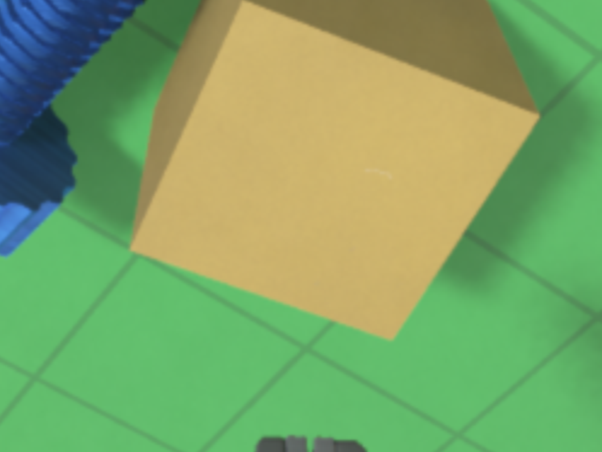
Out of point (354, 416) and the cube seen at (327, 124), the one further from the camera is point (354, 416).
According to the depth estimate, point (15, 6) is 17.3 centimeters from the camera.
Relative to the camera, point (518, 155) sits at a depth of 22.8 centimeters.
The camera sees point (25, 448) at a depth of 27.4 centimeters.
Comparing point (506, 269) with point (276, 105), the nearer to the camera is point (276, 105).
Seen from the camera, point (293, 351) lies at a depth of 25.8 centimeters.
